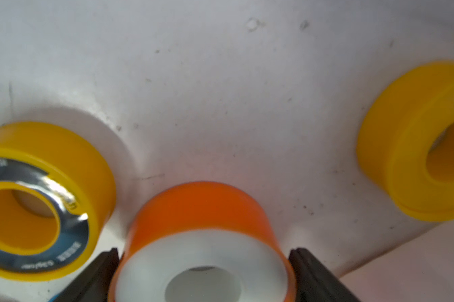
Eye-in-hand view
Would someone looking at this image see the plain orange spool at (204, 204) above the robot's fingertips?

yes

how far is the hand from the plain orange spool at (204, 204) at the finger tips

2.7 cm

